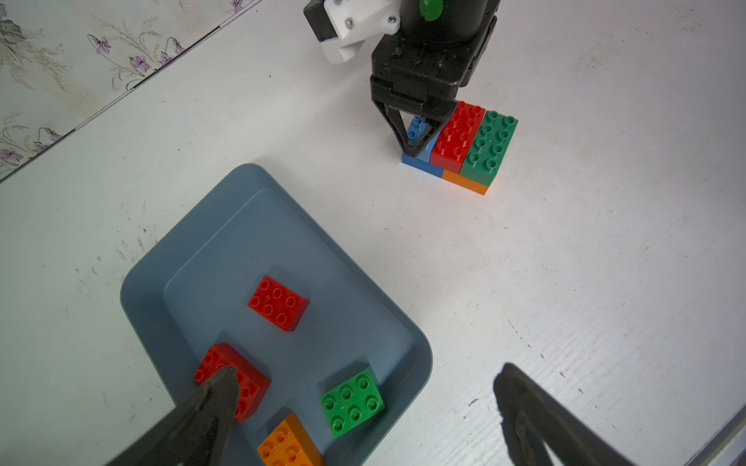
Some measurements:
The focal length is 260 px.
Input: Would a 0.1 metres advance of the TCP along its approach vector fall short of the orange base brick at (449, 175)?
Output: yes
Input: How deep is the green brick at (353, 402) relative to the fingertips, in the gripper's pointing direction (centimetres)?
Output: Still 7 centimetres.
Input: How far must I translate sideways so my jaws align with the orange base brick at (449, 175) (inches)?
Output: Just about 3 inches right.
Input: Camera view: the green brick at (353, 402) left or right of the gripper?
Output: Left, that's it.
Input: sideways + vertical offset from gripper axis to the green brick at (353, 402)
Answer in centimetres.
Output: Go 1 centimetre left and 13 centimetres down.
